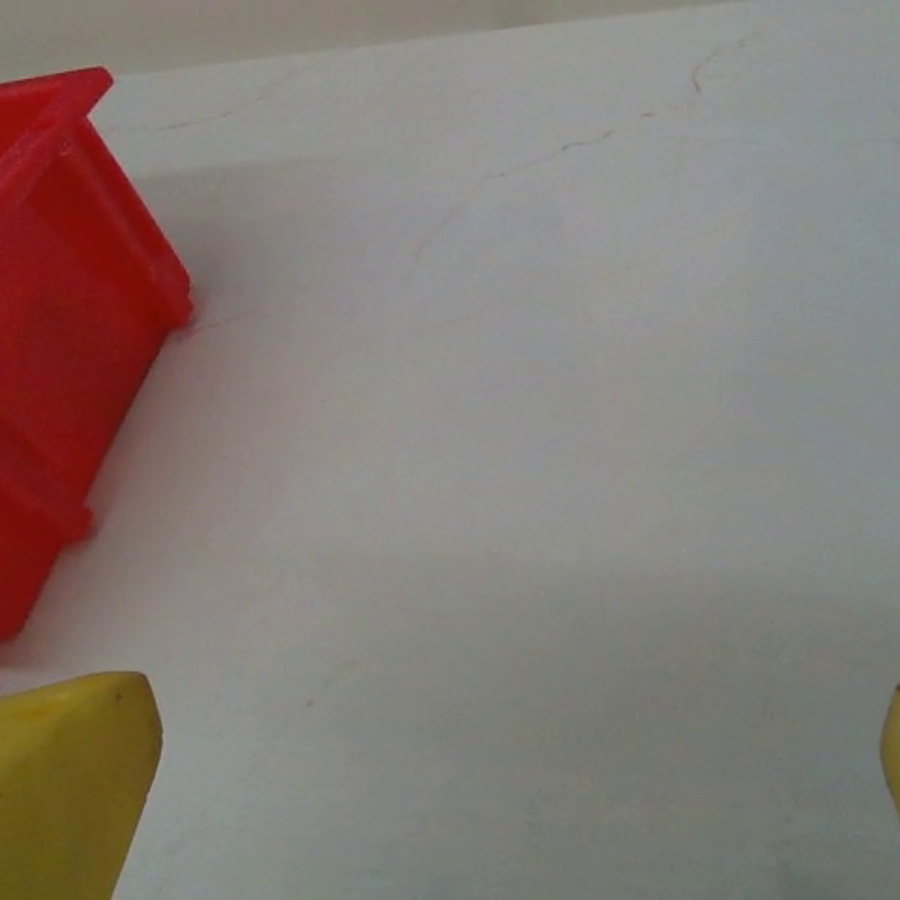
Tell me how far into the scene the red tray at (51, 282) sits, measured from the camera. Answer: about 20.5 centimetres
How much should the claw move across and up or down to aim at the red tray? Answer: left 13.2 centimetres and up 2.2 centimetres
